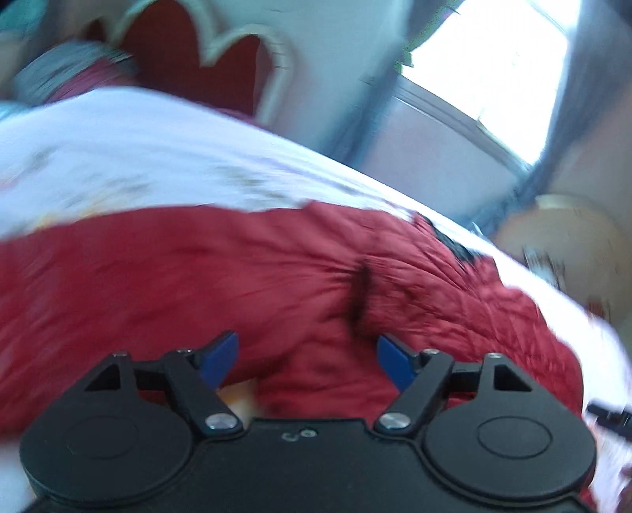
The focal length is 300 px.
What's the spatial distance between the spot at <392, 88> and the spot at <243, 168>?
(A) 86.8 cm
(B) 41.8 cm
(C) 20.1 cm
A
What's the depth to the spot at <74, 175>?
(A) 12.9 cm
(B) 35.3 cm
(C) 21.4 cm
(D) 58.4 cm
C
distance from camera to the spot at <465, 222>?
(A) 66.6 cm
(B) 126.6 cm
B
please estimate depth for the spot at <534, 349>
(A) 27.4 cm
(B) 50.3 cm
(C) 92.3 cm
A
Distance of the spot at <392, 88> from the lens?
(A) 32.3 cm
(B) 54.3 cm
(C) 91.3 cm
C
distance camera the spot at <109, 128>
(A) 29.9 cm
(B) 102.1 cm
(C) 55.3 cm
A
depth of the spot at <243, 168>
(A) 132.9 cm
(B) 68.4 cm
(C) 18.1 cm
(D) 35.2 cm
D
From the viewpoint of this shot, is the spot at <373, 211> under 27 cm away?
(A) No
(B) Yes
A
